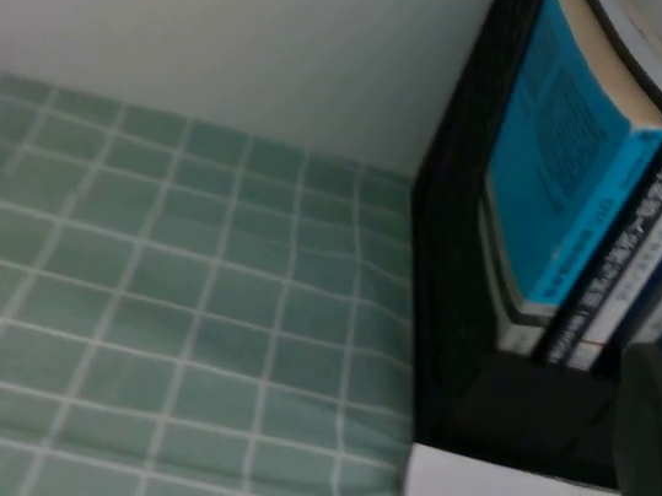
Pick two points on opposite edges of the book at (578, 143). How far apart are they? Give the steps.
Actual size ≈ 14.0 cm
Endpoints: (521, 315), (611, 47)
Size in pixels = √((611 − 521)² + (315 − 47)²) = 283 px
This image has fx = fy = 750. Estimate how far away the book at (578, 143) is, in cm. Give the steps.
Depth = focal length × actual size ÷ size in pixels = 750 × 14.0 ÷ 283 = 37.1 cm
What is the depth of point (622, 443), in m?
0.114
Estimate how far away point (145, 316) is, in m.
0.455
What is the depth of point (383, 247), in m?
0.592
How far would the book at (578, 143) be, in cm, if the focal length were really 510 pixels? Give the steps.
Depth = focal length × actual size ÷ size in pixels = 510 × 14.0 ÷ 283 = 25.2 cm
